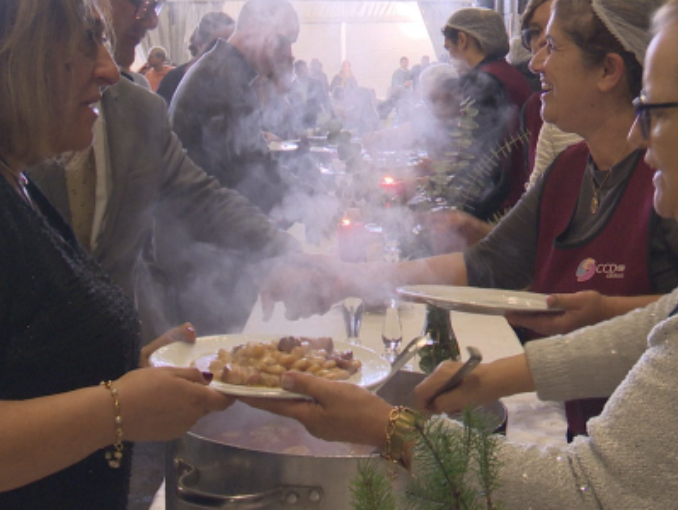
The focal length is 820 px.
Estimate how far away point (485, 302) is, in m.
1.97
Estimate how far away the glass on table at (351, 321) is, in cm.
246.7
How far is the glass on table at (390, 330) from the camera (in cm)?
231.1
